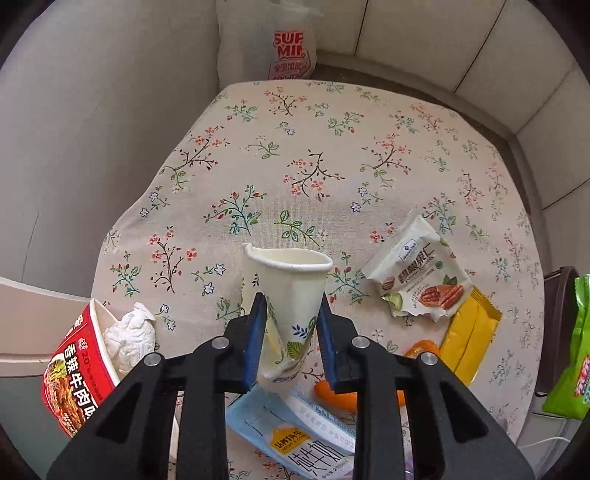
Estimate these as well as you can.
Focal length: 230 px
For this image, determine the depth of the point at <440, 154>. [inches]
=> 8.8 in
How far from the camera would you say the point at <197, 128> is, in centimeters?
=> 21.7 cm
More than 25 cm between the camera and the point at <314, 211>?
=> no
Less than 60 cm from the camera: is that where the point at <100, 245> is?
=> yes
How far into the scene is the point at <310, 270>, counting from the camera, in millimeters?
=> 96 mm
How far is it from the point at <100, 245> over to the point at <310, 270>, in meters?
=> 0.381 m
